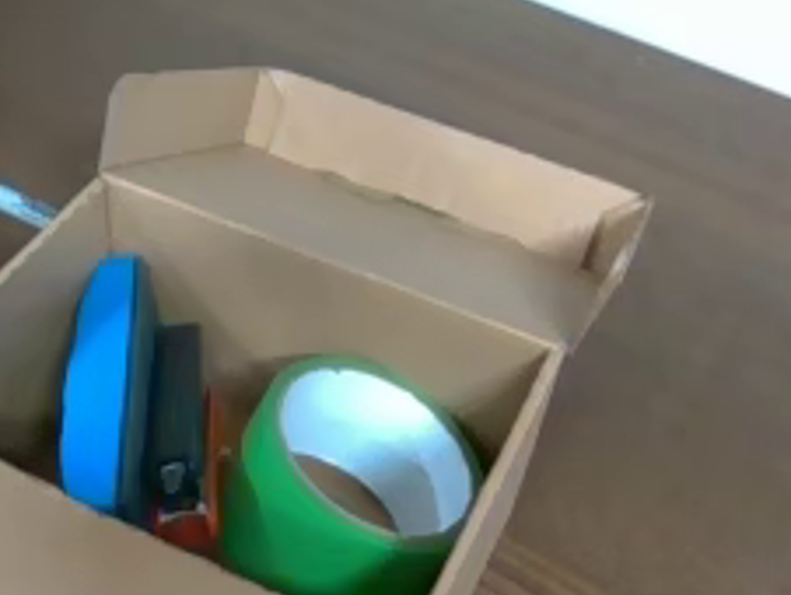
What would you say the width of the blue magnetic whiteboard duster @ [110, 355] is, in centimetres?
Approximately 3 centimetres.
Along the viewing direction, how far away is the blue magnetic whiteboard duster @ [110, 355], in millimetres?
Approximately 413 millimetres.
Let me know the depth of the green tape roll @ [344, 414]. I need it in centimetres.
Approximately 44 centimetres.
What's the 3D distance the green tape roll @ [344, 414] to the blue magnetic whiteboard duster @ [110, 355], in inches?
Approximately 4 inches.
